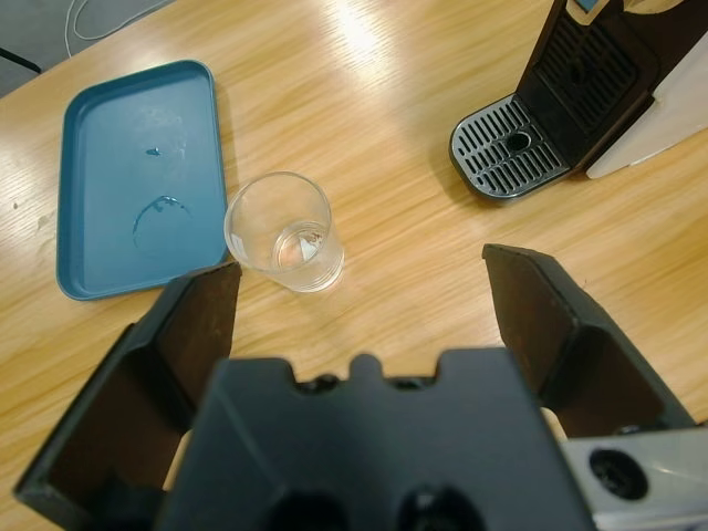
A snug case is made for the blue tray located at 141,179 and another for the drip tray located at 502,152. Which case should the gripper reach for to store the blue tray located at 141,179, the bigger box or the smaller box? the bigger box
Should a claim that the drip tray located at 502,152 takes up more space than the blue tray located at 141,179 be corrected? yes
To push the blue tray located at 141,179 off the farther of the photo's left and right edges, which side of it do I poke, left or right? left
